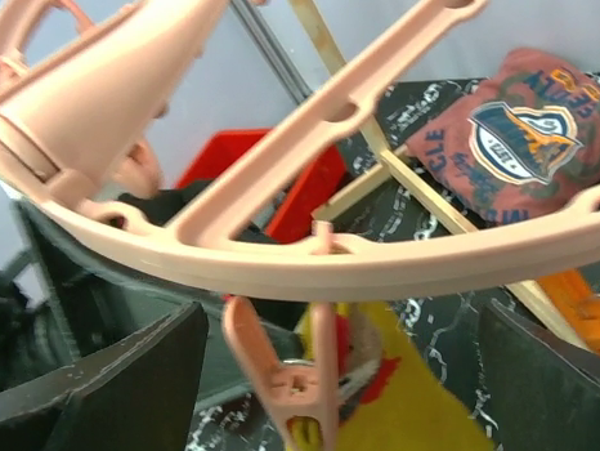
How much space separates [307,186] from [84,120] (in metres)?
0.554

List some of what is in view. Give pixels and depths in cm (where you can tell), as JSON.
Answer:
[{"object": "pink clip", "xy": [303, 380], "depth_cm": 15.9}, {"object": "ring", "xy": [468, 264]}, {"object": "folded pink printed garment", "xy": [545, 129], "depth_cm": 58.8}]

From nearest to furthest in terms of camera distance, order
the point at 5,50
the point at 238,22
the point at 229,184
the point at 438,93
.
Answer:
the point at 229,184 → the point at 5,50 → the point at 438,93 → the point at 238,22

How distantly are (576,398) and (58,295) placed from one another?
0.174 metres

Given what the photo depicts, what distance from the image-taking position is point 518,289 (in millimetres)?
484

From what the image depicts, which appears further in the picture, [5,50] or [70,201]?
[5,50]

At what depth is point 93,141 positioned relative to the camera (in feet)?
0.545

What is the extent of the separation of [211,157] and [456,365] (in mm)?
593

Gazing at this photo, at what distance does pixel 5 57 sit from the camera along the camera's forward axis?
21.1 cm

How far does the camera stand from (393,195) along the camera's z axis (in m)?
0.703

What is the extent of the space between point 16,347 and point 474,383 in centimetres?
38.7

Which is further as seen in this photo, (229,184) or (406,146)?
(406,146)

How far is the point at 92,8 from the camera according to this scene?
2.521 ft

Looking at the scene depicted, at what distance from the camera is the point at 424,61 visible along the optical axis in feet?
2.669

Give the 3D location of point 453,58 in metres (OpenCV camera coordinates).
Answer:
(0.239, -0.258, 0.774)

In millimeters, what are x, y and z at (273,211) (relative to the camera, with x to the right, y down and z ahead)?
(-37, -19, 752)

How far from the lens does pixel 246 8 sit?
0.920m

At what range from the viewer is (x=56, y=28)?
0.741 meters
